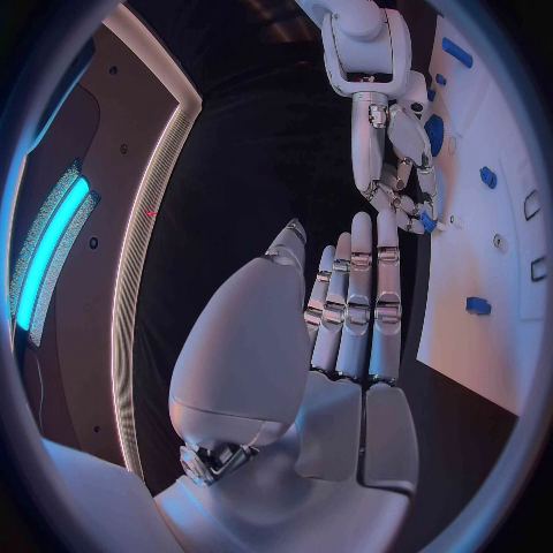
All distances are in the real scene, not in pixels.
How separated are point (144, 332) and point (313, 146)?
1.475 m

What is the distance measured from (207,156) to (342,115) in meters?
0.937

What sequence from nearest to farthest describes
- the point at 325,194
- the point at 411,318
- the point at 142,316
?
the point at 411,318
the point at 325,194
the point at 142,316

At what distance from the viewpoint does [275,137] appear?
2.538 feet

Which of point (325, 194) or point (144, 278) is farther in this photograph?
point (144, 278)

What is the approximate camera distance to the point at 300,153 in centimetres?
69.8

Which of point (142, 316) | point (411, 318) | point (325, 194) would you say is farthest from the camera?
point (142, 316)

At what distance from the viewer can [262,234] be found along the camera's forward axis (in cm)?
68.7

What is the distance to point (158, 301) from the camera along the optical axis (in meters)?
0.881

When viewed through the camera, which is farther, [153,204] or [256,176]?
[153,204]

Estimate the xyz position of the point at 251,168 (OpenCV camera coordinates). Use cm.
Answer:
(-15.0, -48.1, 78.4)

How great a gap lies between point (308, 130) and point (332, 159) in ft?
0.763

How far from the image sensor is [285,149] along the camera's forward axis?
73.5 centimetres

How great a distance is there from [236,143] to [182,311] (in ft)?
2.989

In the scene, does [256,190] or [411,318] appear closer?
[411,318]

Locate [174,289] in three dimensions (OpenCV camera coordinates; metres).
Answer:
(-0.637, 0.060, 0.837)

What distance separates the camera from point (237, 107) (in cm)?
98.6

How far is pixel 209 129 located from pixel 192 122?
1.492ft

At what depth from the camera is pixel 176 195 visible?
1017 mm

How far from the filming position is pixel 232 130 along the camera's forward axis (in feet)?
3.062

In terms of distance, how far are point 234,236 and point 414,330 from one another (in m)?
0.734

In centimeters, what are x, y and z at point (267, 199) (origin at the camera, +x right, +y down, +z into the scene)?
(-5.2, -29.4, 71.0)

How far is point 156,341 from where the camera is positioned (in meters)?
0.829
